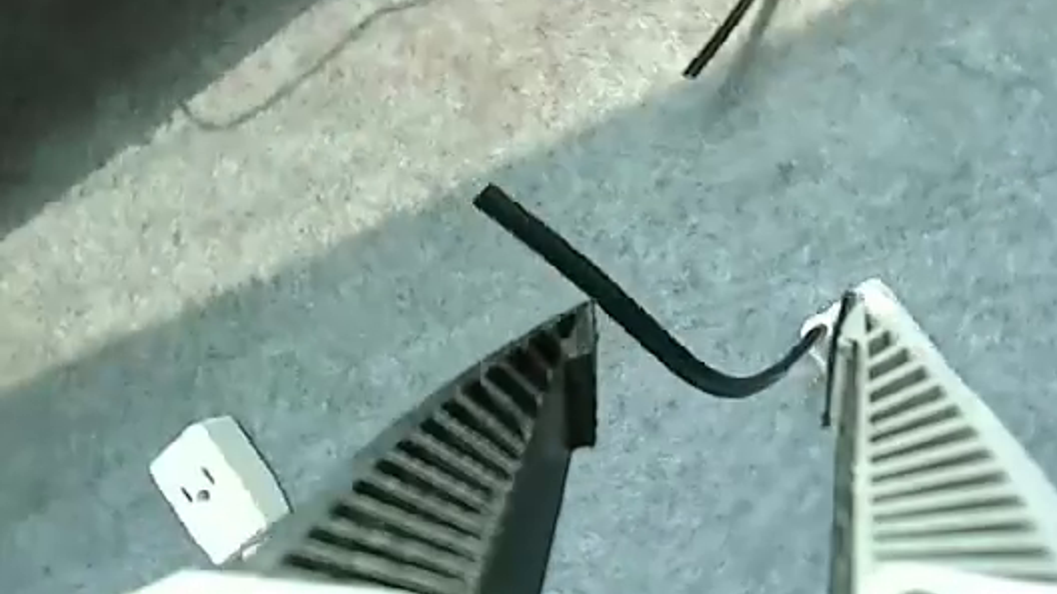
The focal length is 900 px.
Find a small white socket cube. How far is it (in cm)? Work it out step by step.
Pixel: (217, 487)
Edges: (177, 514), (259, 456)
Size in pixels = sqrt((259 - 177)**2 + (514 - 456)**2) = 100 px
Physical size ~ 3.8 cm
Distance = focal length * physical size / size in pixels = 900 * 3.8 / 100 = 34.2 cm
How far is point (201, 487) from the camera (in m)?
0.34
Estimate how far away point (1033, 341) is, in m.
0.28
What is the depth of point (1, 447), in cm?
37.8
